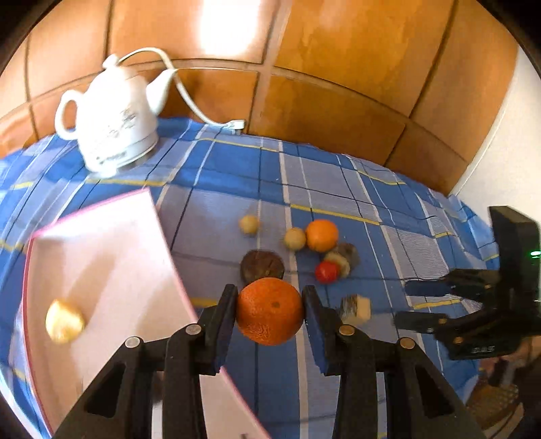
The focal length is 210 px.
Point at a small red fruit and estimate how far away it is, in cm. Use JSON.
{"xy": [327, 272], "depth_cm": 21.4}
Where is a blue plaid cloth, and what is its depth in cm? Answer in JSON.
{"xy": [205, 176], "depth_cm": 29.1}
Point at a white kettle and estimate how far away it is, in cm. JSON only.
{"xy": [119, 108], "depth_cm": 19.5}
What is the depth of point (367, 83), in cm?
33.3
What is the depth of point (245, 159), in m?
0.345
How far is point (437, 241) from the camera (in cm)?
34.3
